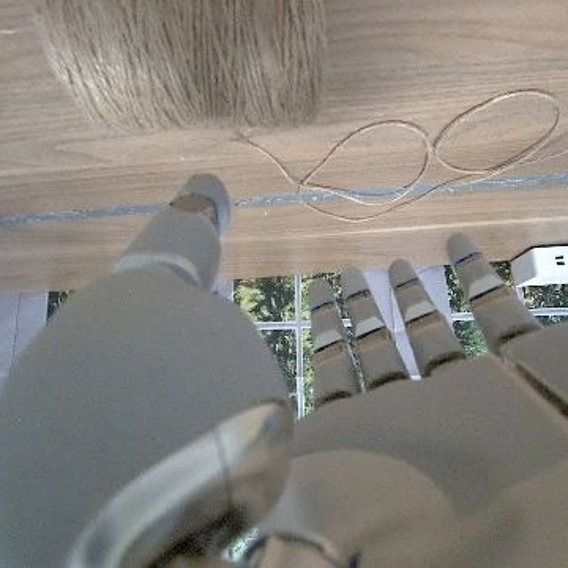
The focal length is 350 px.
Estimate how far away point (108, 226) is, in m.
0.405
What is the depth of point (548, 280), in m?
0.580
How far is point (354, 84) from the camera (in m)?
0.232
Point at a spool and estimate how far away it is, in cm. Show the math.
Pixel: (166, 63)
Opposite edges: (52, 66), (322, 66)
Apparent size = 322 - 52 = 270 px
Actual size: about 10.2 cm
Depth = focal length * actual size / apparent size = 350 * 10.2 / 270 = 13.2 cm
